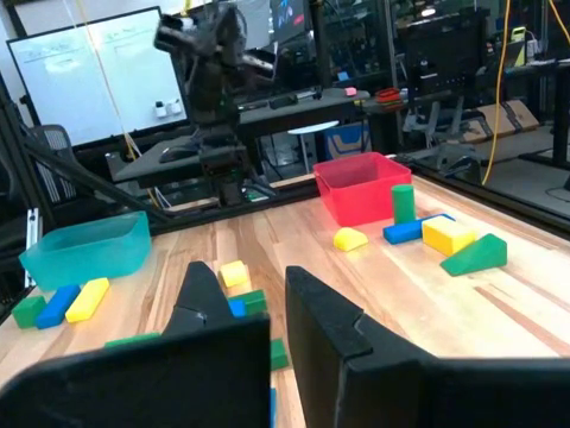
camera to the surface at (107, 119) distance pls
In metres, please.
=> About 3.1 m
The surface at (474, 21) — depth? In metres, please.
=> About 2.2 m
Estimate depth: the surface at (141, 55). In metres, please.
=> About 3.0 m
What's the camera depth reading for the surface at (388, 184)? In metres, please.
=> About 0.6 m
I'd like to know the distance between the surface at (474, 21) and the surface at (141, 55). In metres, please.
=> About 2.3 m
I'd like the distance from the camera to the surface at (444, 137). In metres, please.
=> About 3.3 m
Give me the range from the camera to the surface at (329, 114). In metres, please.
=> About 1.1 m
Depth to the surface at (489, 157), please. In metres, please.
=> About 3.3 m
